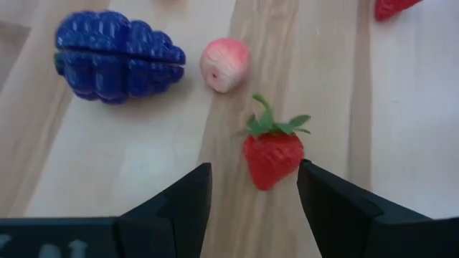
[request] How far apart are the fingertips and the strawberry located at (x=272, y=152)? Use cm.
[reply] 1.4
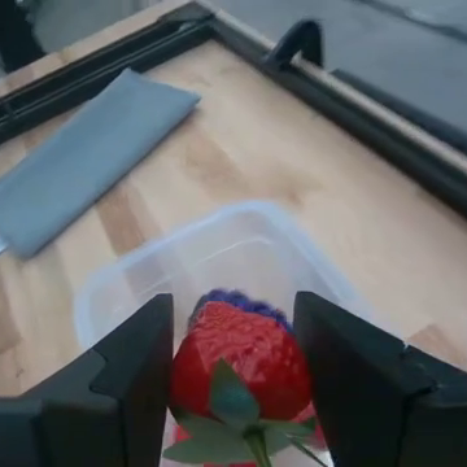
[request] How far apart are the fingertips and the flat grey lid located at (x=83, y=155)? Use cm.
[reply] 35.5
